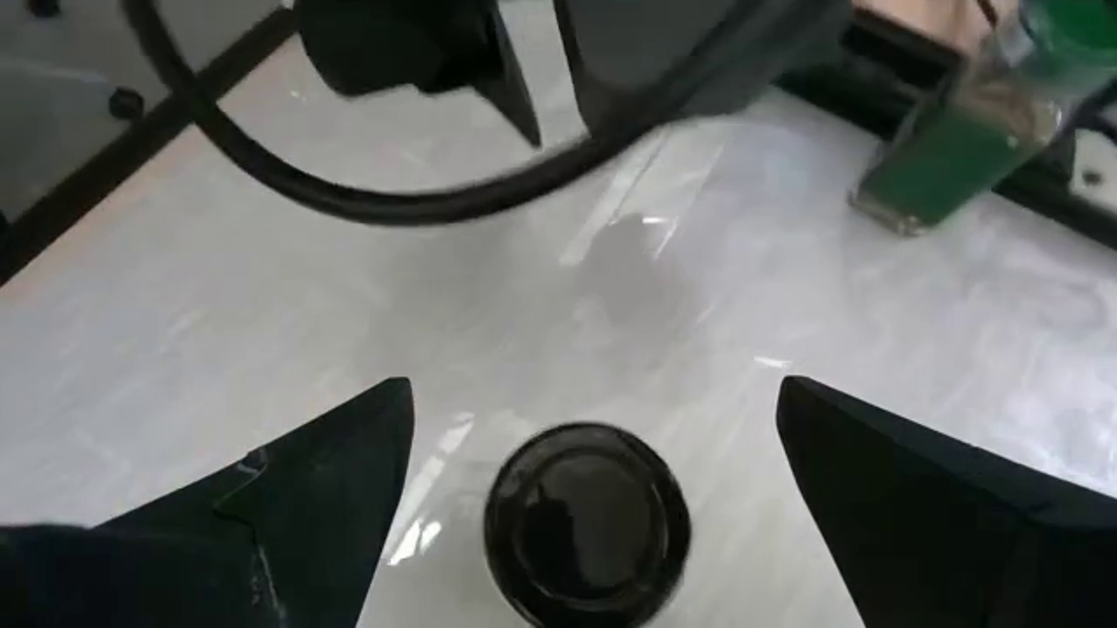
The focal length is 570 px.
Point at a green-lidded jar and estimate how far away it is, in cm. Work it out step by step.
Pixel: (990, 121)
Opposite edges: (956, 75), (1037, 152)
Apparent size = √((1037 - 956)² + (152 - 75)²) = 112 px
Real size ≈ 4.5 cm
Depth = focal length · real size / apparent size = 570 · 4.5 / 112 = 22.9 cm
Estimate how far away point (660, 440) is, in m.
0.24
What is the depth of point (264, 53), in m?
0.30
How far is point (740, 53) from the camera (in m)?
0.12
